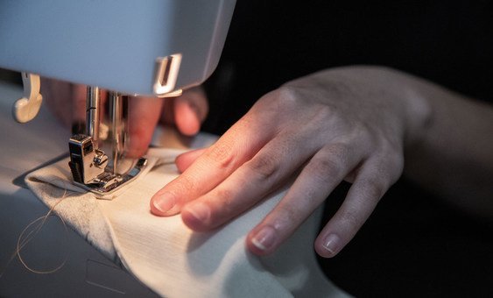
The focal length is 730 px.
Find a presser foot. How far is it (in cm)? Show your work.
Pixel: (97, 167)
Opposite edges: (70, 153), (128, 182)
Size in the image = √((128 − 70)² + (182 − 153)²) = 65 px
Actual size ≈ 3.3 cm
Distance from the camera = focal length × actual size ÷ size in the image = 730 × 3.3 ÷ 65 = 37.1 cm
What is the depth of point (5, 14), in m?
0.328
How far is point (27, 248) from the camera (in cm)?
36.7
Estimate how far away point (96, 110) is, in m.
0.364
